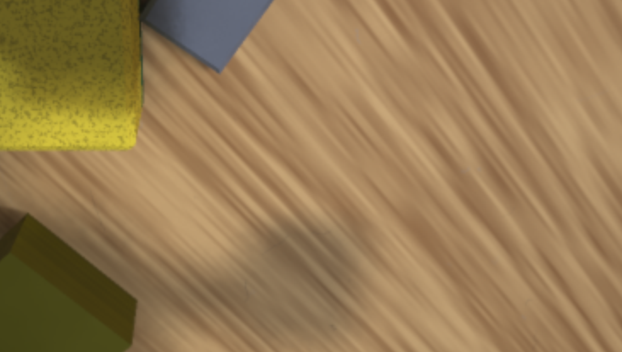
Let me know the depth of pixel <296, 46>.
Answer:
19.5 cm
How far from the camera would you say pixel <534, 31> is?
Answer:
20.6 cm
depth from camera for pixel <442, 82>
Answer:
20.8 cm
